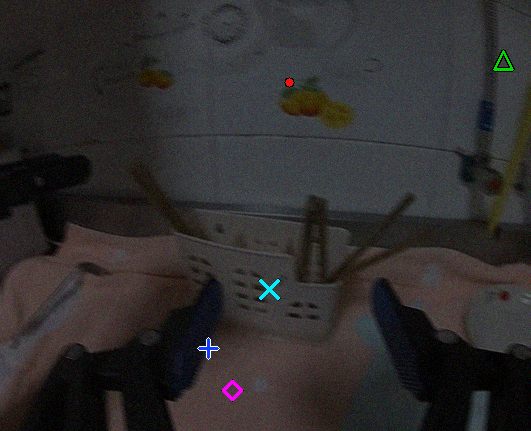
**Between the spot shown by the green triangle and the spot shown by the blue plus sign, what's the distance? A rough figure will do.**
22 inches.

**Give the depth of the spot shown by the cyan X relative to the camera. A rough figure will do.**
12 inches.

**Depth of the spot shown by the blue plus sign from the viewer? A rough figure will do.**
13 inches.

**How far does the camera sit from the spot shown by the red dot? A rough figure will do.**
13 inches.

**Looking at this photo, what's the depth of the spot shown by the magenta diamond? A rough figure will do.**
11 inches.

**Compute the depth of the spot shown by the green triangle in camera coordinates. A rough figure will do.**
9 inches.

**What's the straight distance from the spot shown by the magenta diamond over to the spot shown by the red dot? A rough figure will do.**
15 inches.

